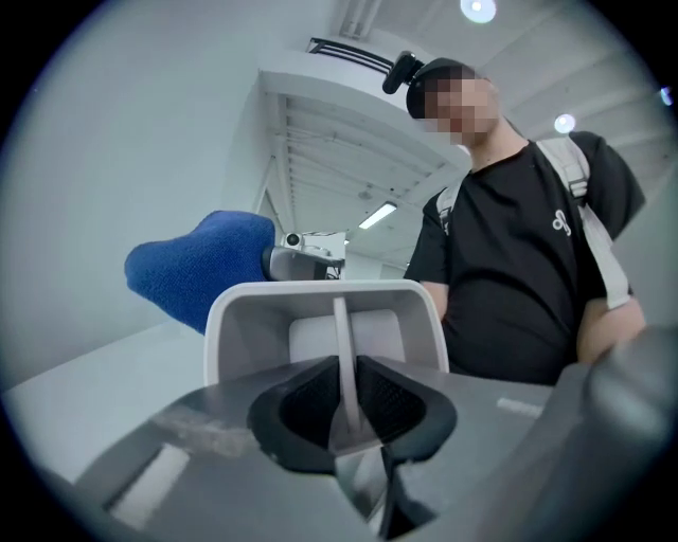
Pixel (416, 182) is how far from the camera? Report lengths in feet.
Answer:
6.1 feet from the camera.
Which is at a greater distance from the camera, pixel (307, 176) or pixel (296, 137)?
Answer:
Pixel (307, 176) lies farther out.
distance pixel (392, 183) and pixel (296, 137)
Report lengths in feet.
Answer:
That's roughly 4.5 feet.
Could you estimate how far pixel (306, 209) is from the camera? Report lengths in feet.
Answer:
Roughly 10.9 feet from the viewpoint.
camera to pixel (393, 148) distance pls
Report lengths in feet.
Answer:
Maybe 4.7 feet.
